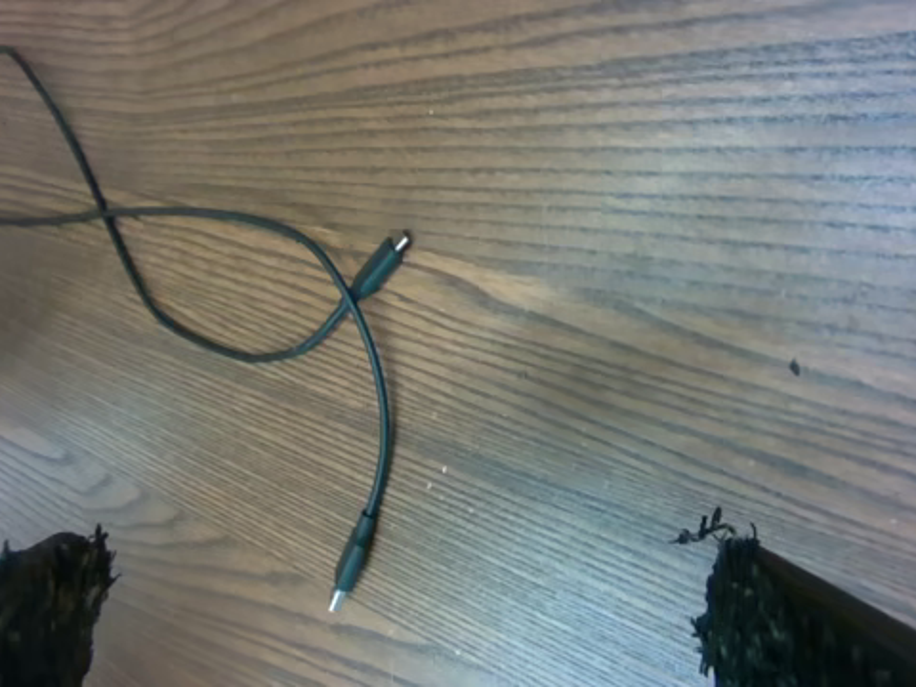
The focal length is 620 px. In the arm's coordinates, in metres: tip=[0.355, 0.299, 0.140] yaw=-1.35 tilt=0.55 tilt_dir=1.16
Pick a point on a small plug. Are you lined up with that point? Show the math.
Small plug: pixel (355, 550)
Spot straight below the gripper: (593, 396)
Gap right in the image ~ -0.097 m
Gap up in the image ~ -0.077 m
Image right, in the arm's axes = (cos(yaw), sin(yaw)) = (cos(-1.35), sin(-1.35)) = (0.219, -0.976)
Image up, in the arm's axes = (-sin(yaw), cos(yaw)) = (0.976, 0.219)
Move = gap right * image right + gap up * image up = -0.097 * (0.219, -0.976) + (-0.077) * (0.976, 0.219) = (-0.096, 0.078) m
Goal = tip + move = (0.355, 0.299) + (-0.096, 0.078) = (0.259, 0.377) m
Length of the move = sqrt((-0.096)**2 + 0.078**2) = 0.124 m
Lined up (within 0.02 m)? 0.124 >= 0.02, so no
